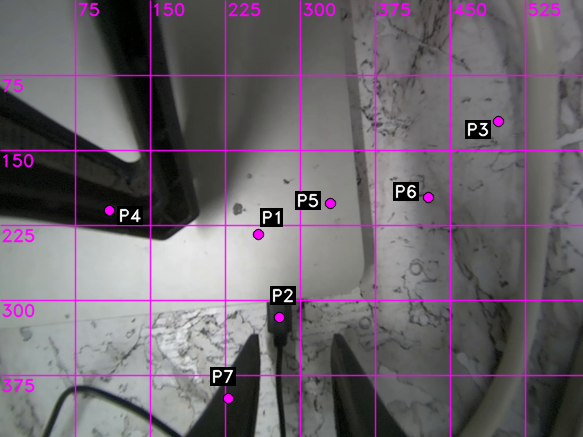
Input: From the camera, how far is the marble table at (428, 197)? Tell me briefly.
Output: Close to 10.6 cm.
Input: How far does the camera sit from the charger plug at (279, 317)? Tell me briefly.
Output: Approximately 9.9 cm.
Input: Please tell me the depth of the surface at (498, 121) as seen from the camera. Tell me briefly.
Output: Depth: 10.3 cm.
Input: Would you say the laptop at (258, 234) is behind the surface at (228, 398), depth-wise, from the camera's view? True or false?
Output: true
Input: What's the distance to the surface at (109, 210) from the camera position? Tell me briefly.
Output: Close to 6.5 cm.
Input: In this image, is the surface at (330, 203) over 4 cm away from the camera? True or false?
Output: true
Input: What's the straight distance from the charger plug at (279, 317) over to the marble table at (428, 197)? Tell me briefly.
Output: 8.0 cm or so.
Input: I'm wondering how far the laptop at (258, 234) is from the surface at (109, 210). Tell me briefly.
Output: About 4.7 cm apart.
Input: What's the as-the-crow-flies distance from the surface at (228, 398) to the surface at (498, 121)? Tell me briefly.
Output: 14.1 cm or so.
